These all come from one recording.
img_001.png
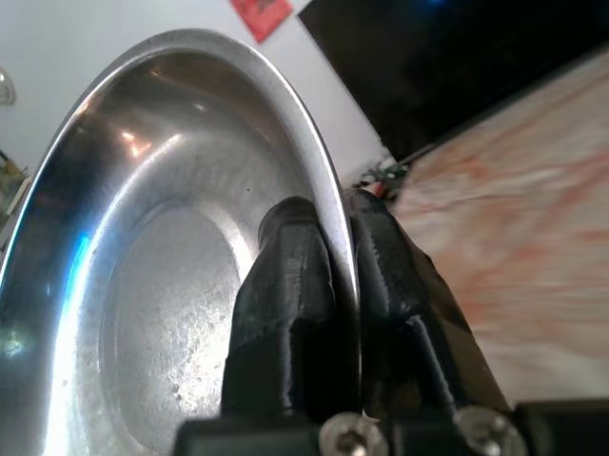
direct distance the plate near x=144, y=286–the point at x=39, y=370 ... 2.7 inches
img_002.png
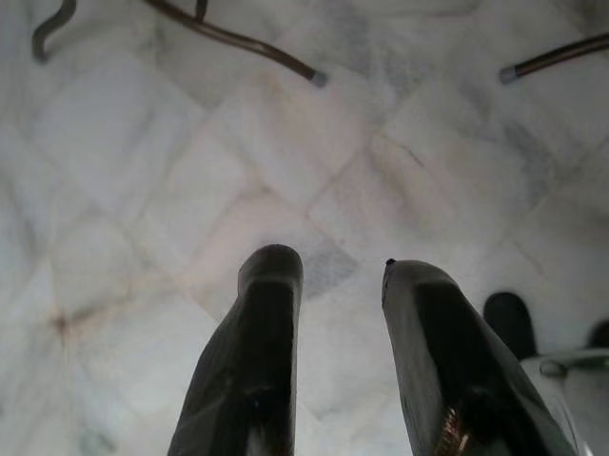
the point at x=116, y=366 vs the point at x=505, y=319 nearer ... The point at x=505, y=319
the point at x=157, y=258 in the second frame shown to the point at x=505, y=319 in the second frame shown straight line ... 23.5 inches
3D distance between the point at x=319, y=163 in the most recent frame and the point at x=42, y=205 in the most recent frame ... 23.7 inches
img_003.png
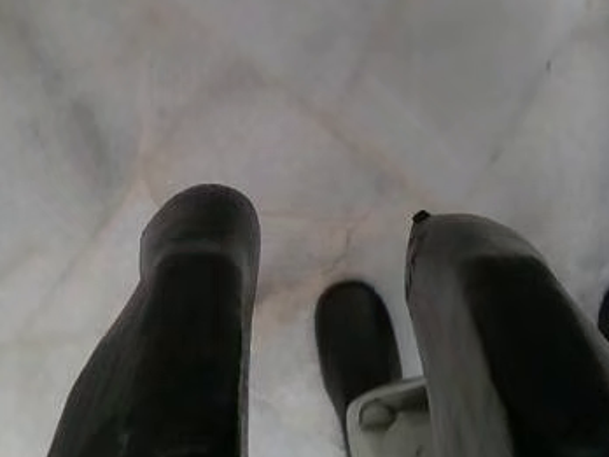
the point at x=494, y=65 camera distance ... 25.0 inches
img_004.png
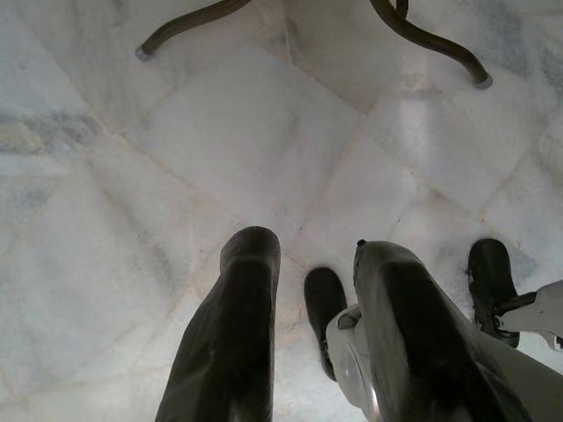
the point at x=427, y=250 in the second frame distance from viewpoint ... 24.7 inches
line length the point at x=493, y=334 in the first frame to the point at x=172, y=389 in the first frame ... 12.2 inches
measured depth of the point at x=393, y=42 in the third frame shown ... 24.9 inches
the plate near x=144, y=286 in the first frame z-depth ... 6.0 inches
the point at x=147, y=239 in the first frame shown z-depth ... 6.3 inches
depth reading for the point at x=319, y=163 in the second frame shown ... 26.6 inches
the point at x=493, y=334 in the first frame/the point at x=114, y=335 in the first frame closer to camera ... The point at x=114, y=335 in the first frame
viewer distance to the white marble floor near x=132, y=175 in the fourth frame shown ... 24.8 inches
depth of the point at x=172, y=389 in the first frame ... 5.0 inches
